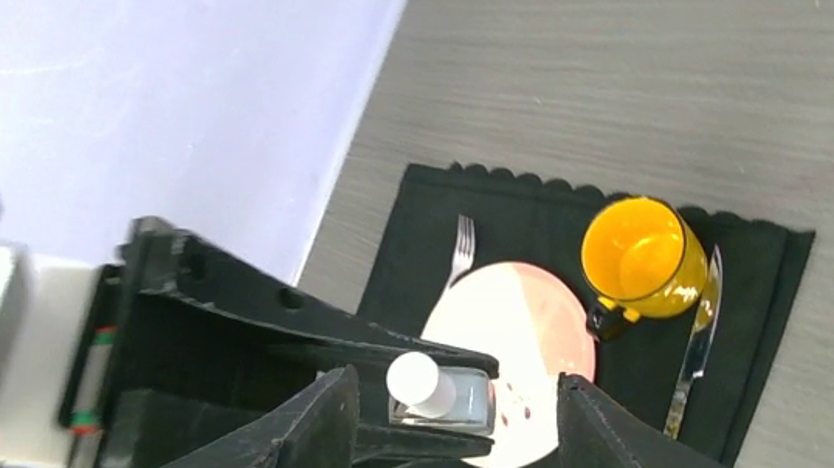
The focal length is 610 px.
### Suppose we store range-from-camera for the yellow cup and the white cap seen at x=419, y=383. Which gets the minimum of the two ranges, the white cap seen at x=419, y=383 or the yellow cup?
The white cap.

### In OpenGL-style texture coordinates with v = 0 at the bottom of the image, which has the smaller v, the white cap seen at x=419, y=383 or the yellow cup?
The white cap.

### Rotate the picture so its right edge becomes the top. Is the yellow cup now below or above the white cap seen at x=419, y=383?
Above.

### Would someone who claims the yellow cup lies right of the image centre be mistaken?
No.

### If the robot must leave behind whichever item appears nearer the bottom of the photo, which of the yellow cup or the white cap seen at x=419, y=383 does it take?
The yellow cup.

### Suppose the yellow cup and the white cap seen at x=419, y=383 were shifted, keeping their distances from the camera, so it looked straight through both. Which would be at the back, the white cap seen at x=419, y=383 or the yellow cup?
The yellow cup.

